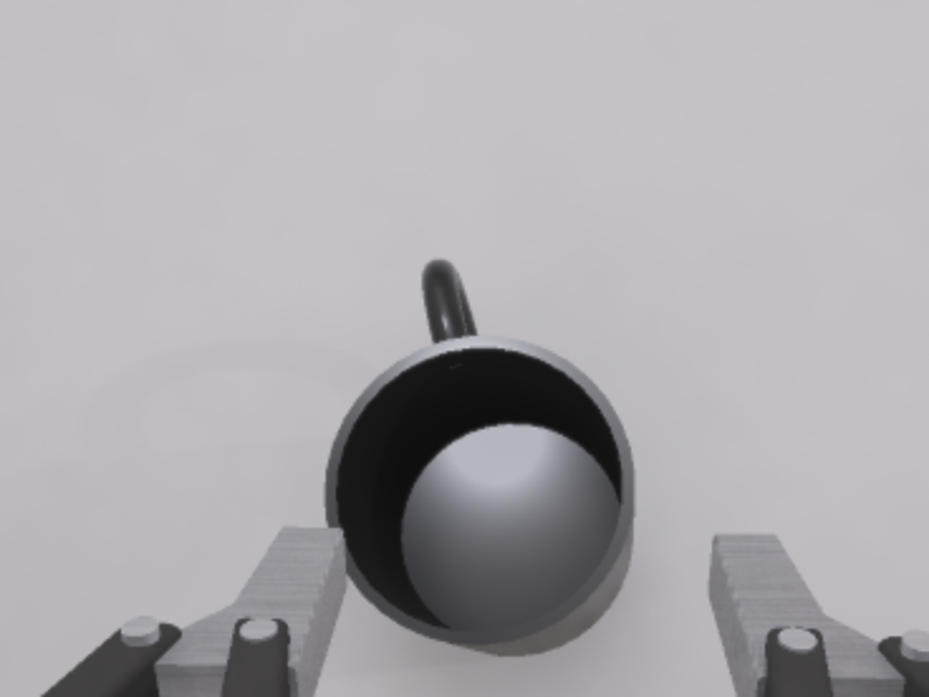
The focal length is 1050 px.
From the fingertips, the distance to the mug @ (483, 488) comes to 6.9 inches.
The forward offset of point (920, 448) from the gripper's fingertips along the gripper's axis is 6.4 inches.
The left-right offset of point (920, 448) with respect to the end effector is 4.8 inches to the right.
